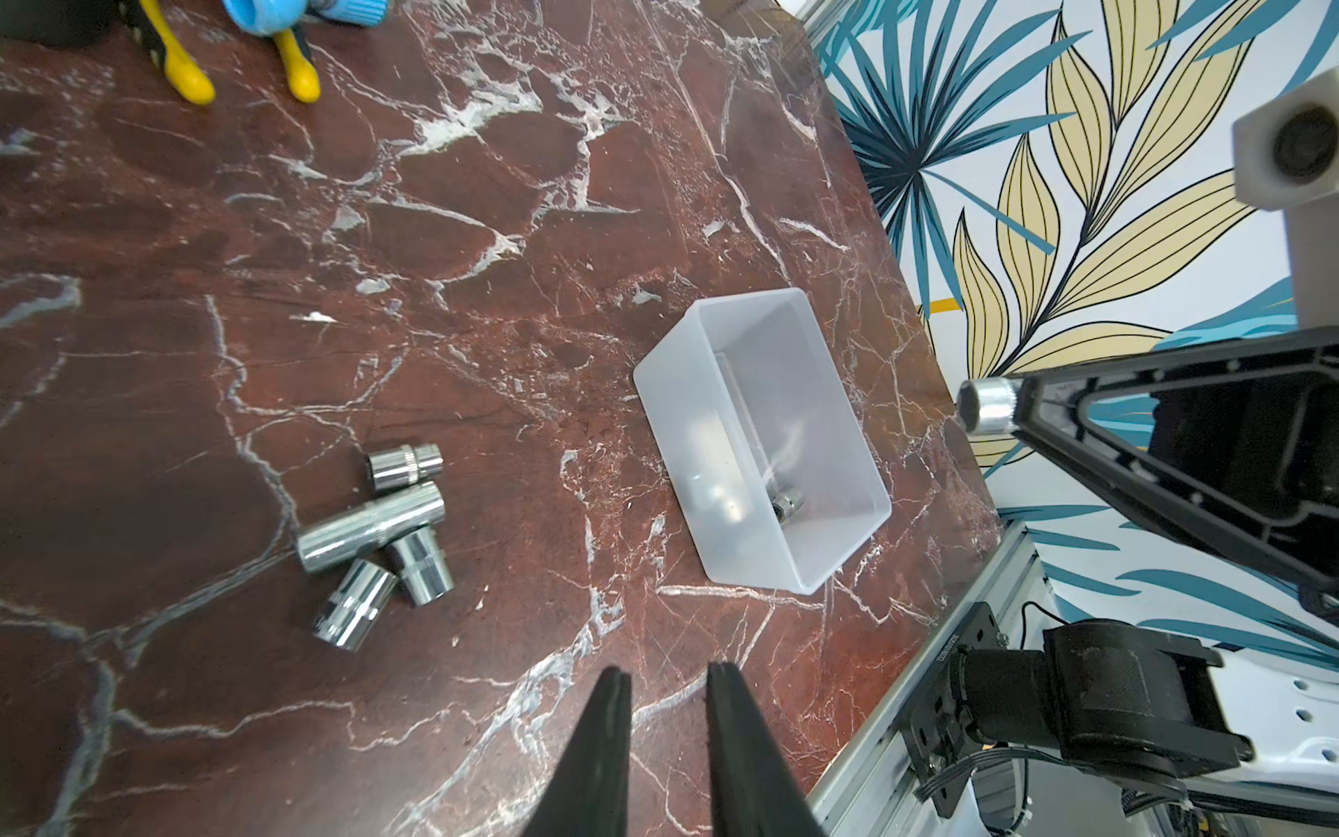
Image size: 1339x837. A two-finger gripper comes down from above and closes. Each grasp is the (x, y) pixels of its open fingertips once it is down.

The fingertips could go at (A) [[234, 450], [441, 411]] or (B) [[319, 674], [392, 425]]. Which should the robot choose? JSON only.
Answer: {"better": "B", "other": "misses"}

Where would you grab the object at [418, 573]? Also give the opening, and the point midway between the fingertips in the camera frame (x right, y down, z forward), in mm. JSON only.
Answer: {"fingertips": [[259, 578], [467, 515]], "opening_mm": 70, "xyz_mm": [-113, 46, 181]}

